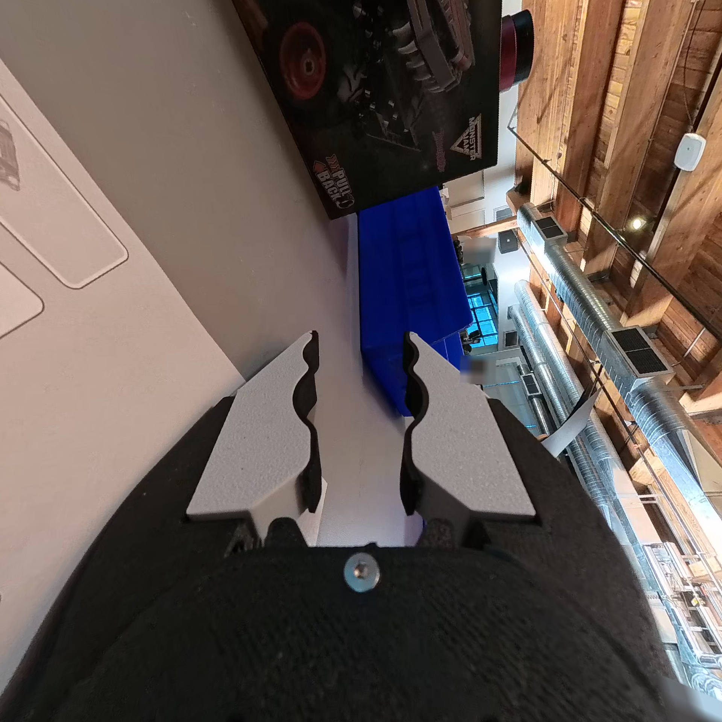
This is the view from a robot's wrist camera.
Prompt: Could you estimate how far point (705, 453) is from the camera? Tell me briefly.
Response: Point (705, 453) sits 252 centimeters from the camera.

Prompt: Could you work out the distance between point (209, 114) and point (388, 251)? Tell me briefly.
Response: Measured in 3D, the distance from point (209, 114) to point (388, 251) is 23 centimeters.

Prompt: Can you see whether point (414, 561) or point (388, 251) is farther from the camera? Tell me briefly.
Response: When point (414, 561) and point (388, 251) are compared by camera distance, the farther is point (388, 251).

